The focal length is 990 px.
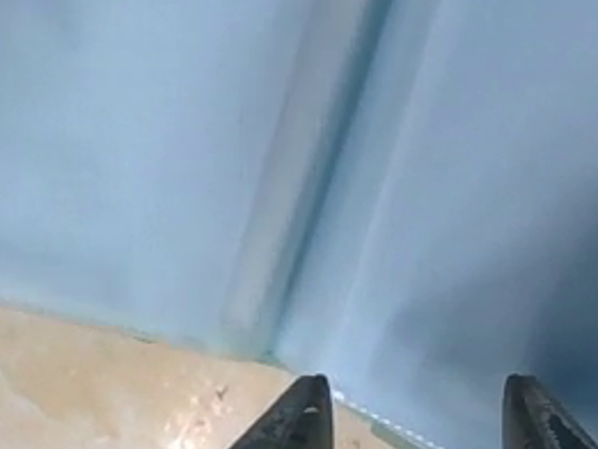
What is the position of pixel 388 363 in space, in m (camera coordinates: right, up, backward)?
(0.015, -0.022, -0.160)

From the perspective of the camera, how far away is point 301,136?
154mm

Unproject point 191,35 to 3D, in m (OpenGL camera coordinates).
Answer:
(-0.015, 0.027, -0.148)

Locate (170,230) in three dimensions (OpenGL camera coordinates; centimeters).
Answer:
(-1.9, -0.1, -15.9)

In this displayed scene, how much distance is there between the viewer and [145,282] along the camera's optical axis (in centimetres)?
16.2

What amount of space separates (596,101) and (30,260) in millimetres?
89

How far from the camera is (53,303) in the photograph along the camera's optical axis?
164 mm

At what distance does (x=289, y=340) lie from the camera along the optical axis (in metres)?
0.170

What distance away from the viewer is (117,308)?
164 millimetres

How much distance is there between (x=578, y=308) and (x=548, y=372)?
0.038 feet

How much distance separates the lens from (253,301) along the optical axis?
0.166 meters

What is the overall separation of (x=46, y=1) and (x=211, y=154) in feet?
0.102

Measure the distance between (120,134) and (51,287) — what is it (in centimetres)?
2.8

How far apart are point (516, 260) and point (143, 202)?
58 mm

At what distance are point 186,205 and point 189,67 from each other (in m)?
0.021

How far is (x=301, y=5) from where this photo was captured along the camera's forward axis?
0.146 meters

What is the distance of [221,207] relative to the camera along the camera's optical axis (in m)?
0.157

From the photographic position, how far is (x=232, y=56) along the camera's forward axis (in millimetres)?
148
